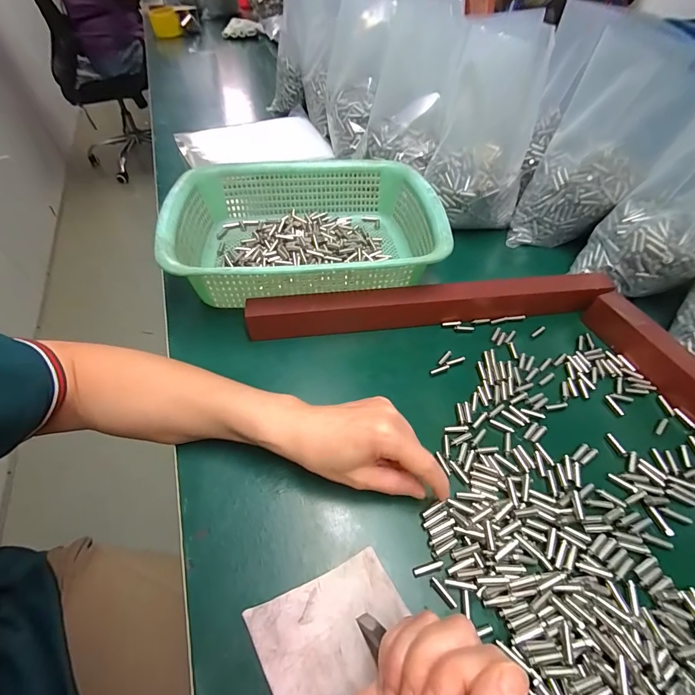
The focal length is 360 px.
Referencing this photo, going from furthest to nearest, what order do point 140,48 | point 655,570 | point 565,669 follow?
point 140,48 > point 655,570 > point 565,669

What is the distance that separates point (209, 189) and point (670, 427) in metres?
0.558

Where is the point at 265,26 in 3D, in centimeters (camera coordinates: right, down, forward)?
(-26.4, -103.2, 115.6)

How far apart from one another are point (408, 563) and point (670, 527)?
199mm

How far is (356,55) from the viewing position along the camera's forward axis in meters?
0.568

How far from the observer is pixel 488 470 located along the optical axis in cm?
28.9

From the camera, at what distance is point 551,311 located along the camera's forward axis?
1.352 ft

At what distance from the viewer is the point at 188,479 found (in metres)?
0.288

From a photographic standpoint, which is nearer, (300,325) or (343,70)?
(300,325)

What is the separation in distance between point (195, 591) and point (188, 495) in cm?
6.7

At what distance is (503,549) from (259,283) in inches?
11.87

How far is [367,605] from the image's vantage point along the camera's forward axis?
235 mm

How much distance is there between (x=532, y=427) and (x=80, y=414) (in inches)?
15.10

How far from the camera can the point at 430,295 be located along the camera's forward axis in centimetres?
37.4

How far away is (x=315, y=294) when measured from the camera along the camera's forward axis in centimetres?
37.3

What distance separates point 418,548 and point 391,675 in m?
0.095

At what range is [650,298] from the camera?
419mm

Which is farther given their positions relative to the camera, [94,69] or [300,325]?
[94,69]

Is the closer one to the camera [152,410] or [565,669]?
[565,669]

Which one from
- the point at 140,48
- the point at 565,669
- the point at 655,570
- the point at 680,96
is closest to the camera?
the point at 565,669

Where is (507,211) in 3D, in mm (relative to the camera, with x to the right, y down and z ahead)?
(221, -188, 497)

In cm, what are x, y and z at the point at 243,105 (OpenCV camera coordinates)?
(-37.7, -87.8, 130.2)

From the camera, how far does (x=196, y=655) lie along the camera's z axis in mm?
218
